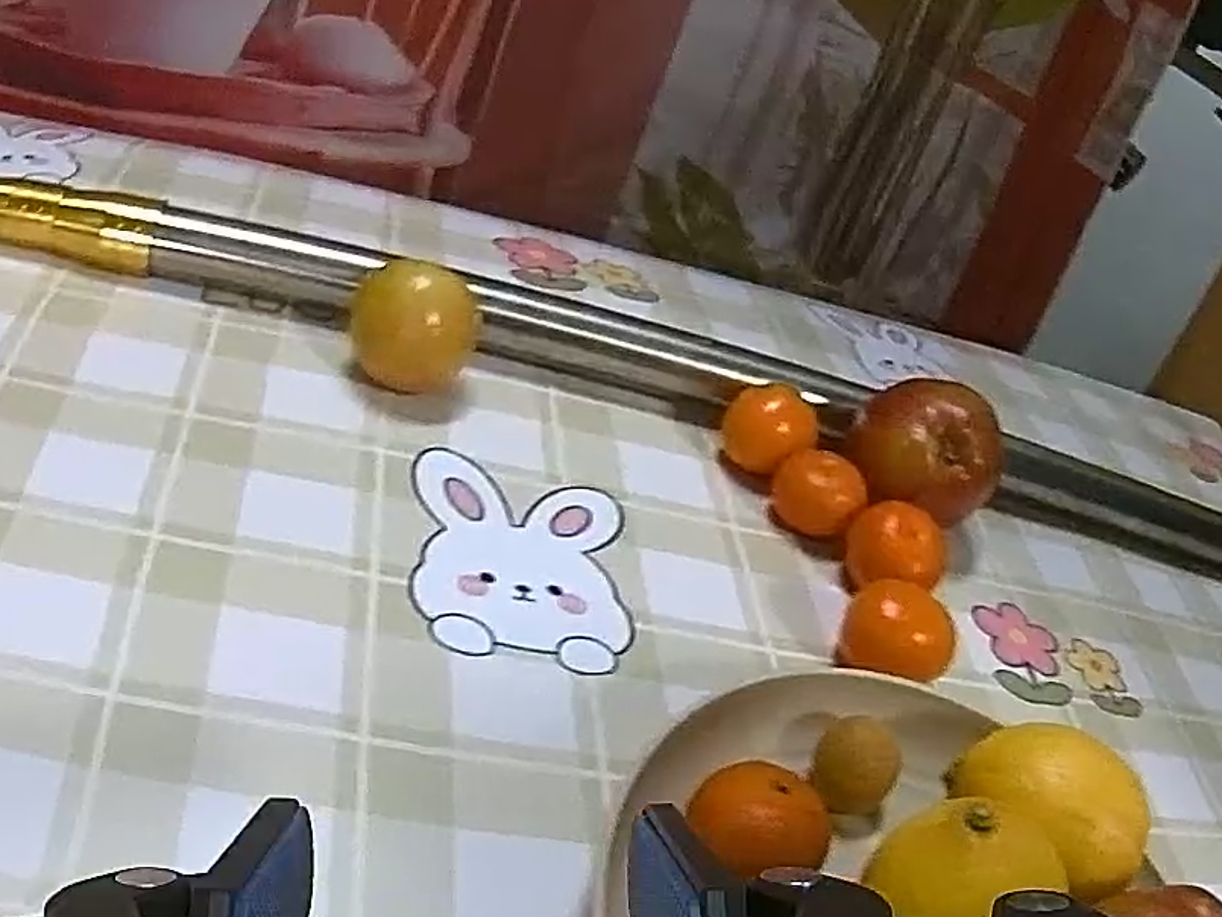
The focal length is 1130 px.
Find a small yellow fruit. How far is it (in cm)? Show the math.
Pixel: (413, 315)
Opposite edges: (404, 392), (421, 261)
Span in pixels = sqrt((421 - 404)^2 + (392 - 261)^2) = 132 px
Physical span: about 4.6 cm
Depth = focal length * physical span / span in pixels = 1130 * 4.6 / 132 = 39.4 cm
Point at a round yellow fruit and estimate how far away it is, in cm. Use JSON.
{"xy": [1089, 794], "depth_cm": 26.2}
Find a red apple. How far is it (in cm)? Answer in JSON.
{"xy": [928, 439], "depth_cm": 39.7}
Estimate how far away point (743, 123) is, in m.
0.735
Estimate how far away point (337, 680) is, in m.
0.297
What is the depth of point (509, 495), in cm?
37.8
